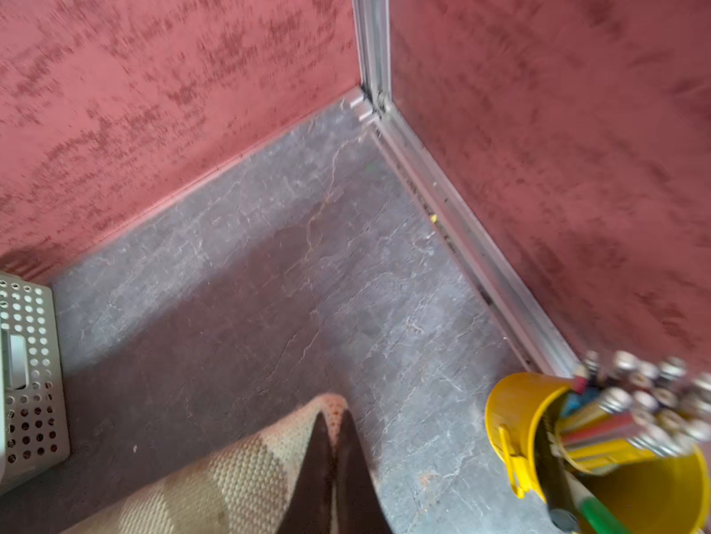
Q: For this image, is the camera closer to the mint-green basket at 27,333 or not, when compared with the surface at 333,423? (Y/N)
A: N
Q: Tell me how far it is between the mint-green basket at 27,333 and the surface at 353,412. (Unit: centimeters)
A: 44.8cm
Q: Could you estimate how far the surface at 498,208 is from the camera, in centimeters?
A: 35.7cm
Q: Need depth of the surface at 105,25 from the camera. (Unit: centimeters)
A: 25.4cm
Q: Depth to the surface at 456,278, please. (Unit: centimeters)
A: 36.5cm
